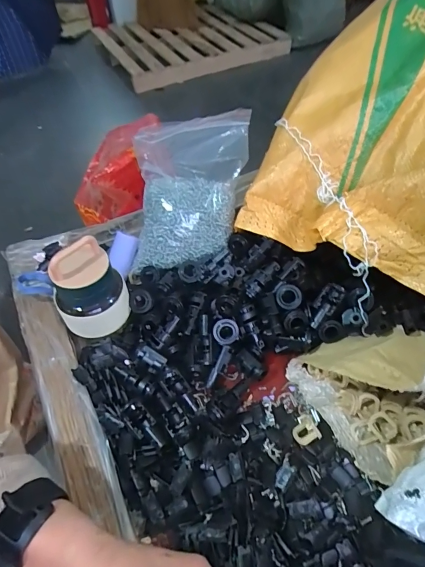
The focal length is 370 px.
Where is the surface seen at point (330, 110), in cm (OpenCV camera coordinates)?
(13.7, -20.2, 42.6)

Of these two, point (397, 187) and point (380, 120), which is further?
point (380, 120)

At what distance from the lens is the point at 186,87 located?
99.68 inches

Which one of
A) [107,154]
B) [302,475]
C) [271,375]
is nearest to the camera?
[302,475]

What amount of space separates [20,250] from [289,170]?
38.0 cm

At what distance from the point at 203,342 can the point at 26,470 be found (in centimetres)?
20.0

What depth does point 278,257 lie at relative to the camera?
0.453 metres

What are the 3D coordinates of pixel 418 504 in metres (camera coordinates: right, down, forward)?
(0.158, 0.170, 0.280)

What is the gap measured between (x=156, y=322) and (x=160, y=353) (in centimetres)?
4.1

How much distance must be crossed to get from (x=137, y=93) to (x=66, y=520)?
2750mm

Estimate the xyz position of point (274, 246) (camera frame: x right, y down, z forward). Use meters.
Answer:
(0.077, -0.046, 0.452)

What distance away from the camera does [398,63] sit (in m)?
0.415

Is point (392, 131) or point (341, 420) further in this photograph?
point (392, 131)

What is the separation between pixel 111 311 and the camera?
39.5 centimetres

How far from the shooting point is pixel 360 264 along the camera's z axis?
0.388 m

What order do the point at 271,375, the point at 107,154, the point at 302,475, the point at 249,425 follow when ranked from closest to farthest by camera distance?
the point at 302,475, the point at 249,425, the point at 271,375, the point at 107,154

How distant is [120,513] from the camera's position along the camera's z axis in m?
0.325

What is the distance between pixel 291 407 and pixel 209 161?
31.5 cm

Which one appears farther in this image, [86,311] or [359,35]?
[359,35]

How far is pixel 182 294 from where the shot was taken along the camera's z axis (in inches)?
16.83

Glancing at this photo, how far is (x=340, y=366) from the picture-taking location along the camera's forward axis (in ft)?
1.139

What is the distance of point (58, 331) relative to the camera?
43.8 cm

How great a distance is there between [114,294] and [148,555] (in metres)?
0.245
